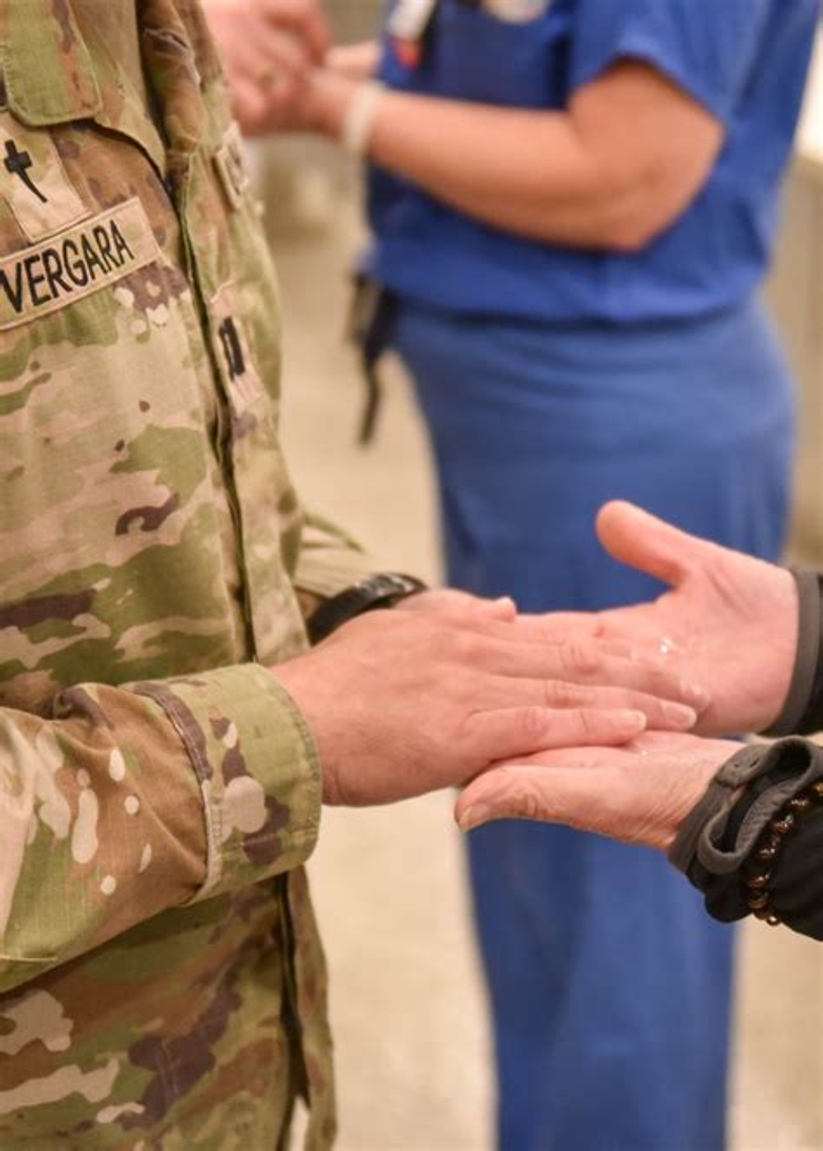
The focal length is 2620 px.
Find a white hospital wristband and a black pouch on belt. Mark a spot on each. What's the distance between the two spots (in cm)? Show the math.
White hospital wristband: at (362, 117), depth: about 200.7 cm
Black pouch on belt: at (370, 342), depth: about 213.5 cm
Offset in the image plane: about 16.2 cm
Depth offset = 213.5 - 200.7 = 12.8 cm
Total distance = sqrt(offset in the image plane^2 + depth offset^2) = sqrt(16.2^2 + 12.8^2) = 20.6 cm
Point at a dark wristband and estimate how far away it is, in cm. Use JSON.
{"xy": [362, 601], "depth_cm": 149.6}
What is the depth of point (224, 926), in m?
1.42
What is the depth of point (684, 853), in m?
1.37
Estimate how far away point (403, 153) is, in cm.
197.7
